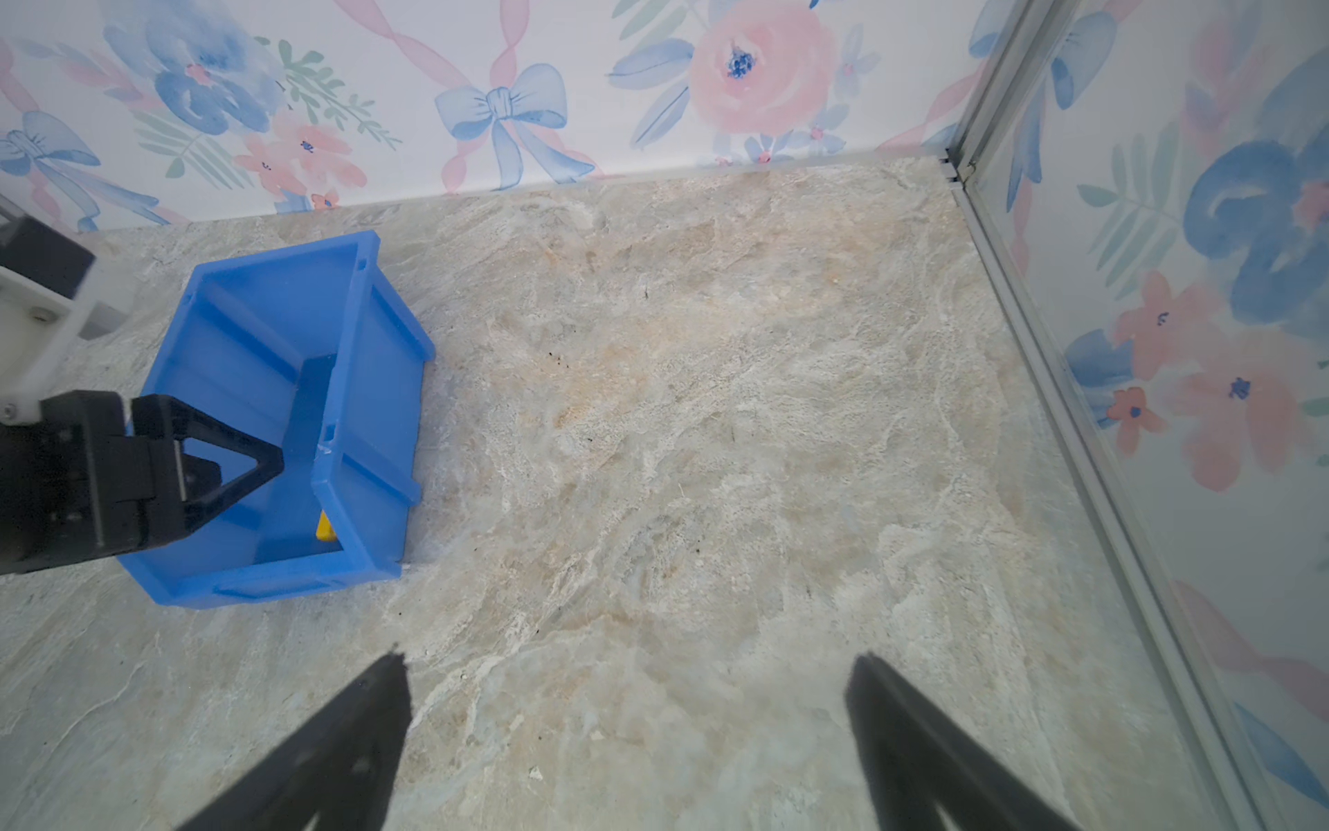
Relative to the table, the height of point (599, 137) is three centimetres.
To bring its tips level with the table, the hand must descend twenty-four centimetres.
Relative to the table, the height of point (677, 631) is zero centimetres.
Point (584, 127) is four centimetres above the table.
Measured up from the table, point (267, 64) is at fourteen centimetres.
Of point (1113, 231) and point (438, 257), point (438, 257) is lower.
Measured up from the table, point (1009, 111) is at three centimetres.
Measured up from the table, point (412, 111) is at eight centimetres.
